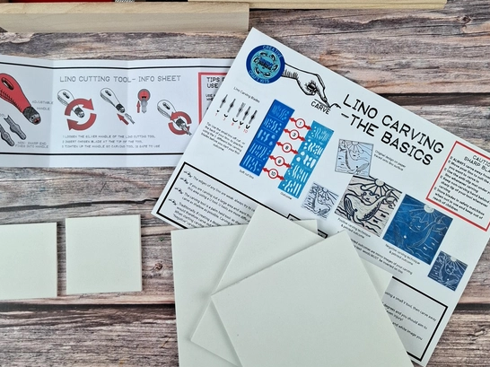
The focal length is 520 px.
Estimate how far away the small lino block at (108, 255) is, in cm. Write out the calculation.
Edge pixels: (103, 216), (103, 293)
Real size ≈ 5.2 cm
Size in the image = 293 - 216 = 77 px
Distance from the camera = focal length · real size / size in the image = 520 · 5.2 / 77 = 35.1 cm
